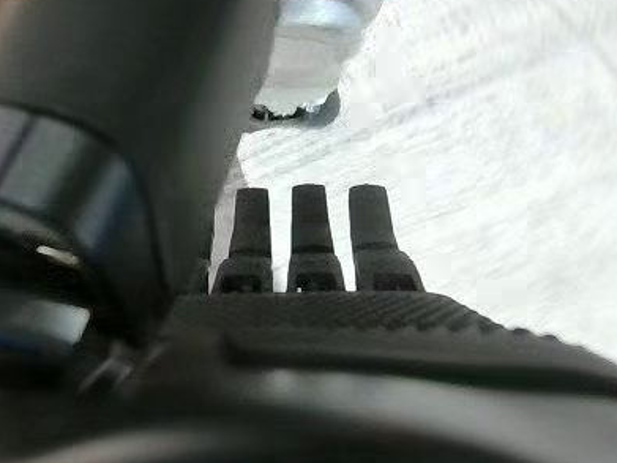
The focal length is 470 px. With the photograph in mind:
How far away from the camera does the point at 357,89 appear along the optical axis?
2.130 feet

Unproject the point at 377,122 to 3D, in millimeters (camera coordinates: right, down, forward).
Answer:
(93, -149, 653)

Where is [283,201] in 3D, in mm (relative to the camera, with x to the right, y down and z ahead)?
(-35, -43, 663)

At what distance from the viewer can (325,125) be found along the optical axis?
2.144ft

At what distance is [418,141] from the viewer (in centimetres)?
65.5

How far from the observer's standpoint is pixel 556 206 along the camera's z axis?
2.171 feet

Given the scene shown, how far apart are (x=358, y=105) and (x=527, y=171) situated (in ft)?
0.747

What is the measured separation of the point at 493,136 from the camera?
0.653 metres

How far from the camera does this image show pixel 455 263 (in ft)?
2.198

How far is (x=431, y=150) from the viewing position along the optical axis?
2.152ft

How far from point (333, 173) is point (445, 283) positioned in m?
0.204

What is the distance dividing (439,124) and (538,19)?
0.580 feet

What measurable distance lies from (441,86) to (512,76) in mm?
86

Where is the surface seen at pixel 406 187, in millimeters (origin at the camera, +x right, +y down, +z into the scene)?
(129, -62, 660)

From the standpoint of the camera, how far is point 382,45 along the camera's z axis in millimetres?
643

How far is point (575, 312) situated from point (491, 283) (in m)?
0.104

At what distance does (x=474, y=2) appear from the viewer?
634 mm

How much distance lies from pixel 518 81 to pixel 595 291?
0.921ft
